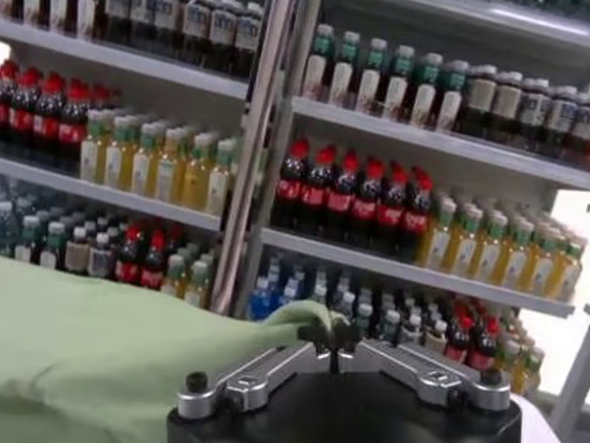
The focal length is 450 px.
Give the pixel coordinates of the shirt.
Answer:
[16,347]

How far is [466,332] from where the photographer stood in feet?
3.980

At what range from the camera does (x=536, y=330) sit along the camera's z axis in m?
1.616

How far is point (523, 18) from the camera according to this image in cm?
109.2

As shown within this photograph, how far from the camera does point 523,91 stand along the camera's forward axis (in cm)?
113.4

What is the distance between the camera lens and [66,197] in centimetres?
150.5

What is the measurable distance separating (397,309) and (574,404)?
0.500m

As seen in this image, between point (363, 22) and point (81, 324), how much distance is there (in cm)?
123.8

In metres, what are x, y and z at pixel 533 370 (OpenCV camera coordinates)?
(0.673, 0.420, 1.207)

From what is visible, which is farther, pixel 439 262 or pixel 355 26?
pixel 355 26

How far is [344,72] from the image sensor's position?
45.55 inches

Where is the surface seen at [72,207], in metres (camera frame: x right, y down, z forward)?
(-0.725, -0.045, 1.497)

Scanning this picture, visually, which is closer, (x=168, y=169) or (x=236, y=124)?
(x=168, y=169)

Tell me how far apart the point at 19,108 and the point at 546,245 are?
1458 mm

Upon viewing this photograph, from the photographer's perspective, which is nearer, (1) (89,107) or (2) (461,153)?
(2) (461,153)

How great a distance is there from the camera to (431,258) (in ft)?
3.929

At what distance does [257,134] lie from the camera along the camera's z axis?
1070mm

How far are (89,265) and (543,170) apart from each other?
49.74 inches
